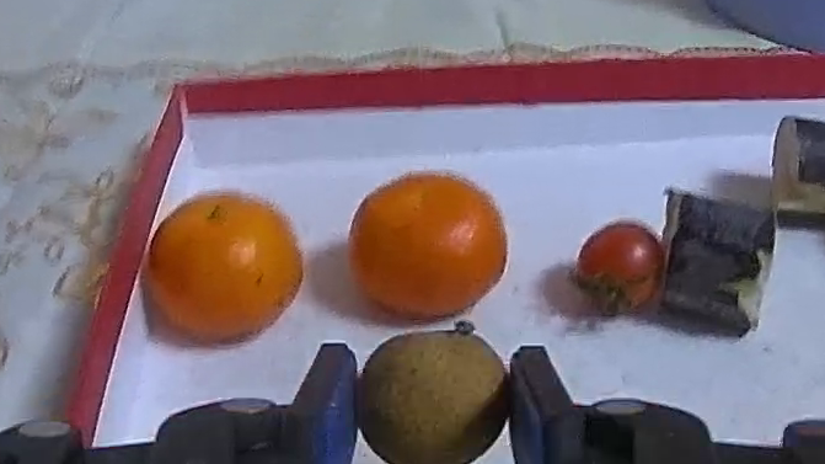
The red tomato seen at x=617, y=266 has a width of 26 mm.
